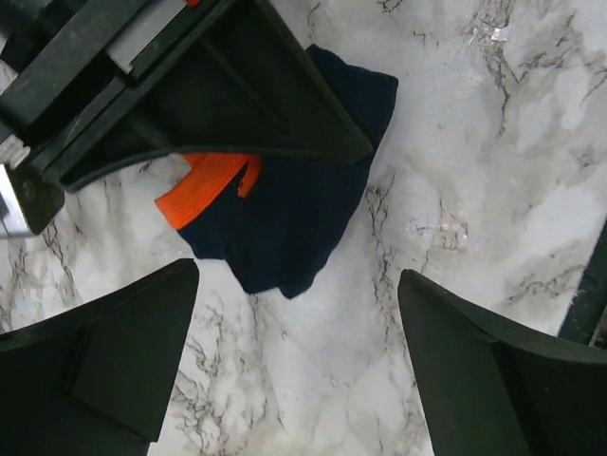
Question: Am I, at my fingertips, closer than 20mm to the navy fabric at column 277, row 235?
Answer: no

